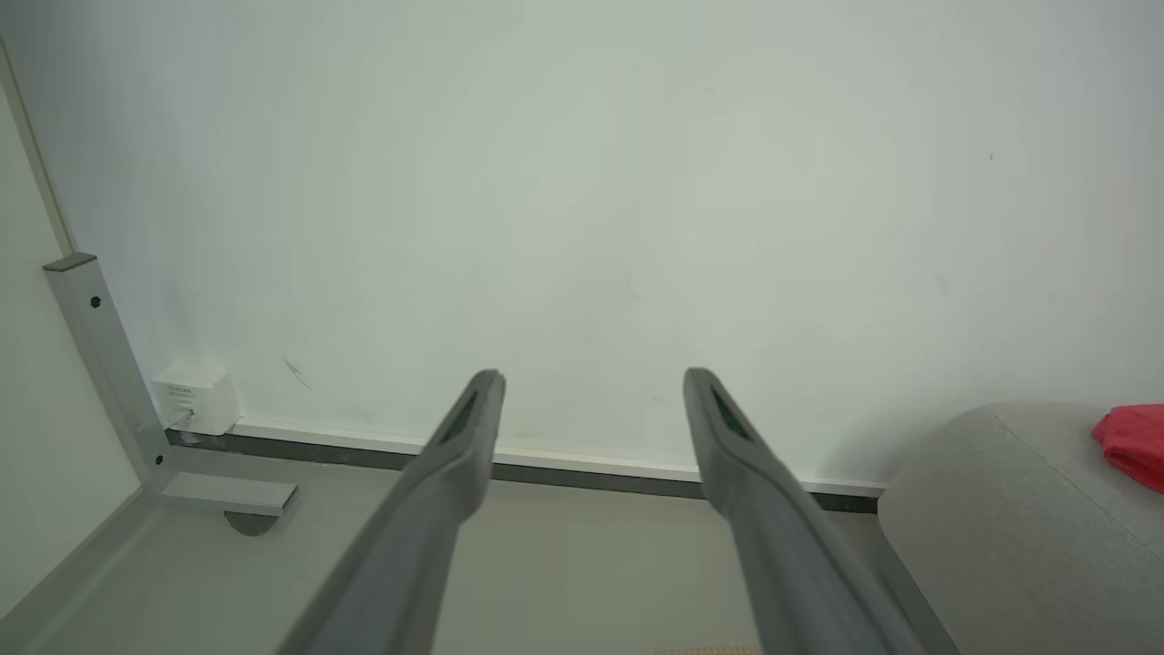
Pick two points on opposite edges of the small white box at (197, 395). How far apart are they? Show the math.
Physical span: about 10.2 cm
Opposite edges: (197, 365), (197, 432)
Apparent span = 432 - 365 = 67 px
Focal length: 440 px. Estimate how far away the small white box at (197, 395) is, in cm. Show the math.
Depth = focal length * physical span / apparent span = 440 * 10.2 / 67 = 67.0 cm
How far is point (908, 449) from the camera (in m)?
0.736
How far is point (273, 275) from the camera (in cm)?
58.9
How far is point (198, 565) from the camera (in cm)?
55.8
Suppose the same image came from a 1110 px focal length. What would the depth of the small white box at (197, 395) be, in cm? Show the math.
Depth = focal length * physical span / apparent span = 1110 * 10.2 / 67 = 169.0 cm
